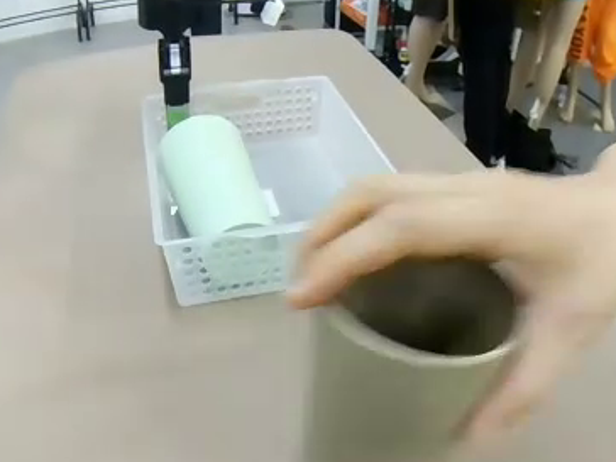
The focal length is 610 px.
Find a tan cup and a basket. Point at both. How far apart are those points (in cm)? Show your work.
Tan cup: at (391, 415), depth ≈ 23.1 cm
Basket: at (308, 144), depth ≈ 70.5 cm
Difference in the image plane ≈ 24.9 cm
Depth difference = 70.5 − 23.1 = 47.4 cm
Straight-line distance = √(difference in the image plane² + depth difference²) = √(24.9² + 47.4²) = 53.5 cm
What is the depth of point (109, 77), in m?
0.855
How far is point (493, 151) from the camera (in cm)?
223.1
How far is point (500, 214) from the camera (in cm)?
20.5
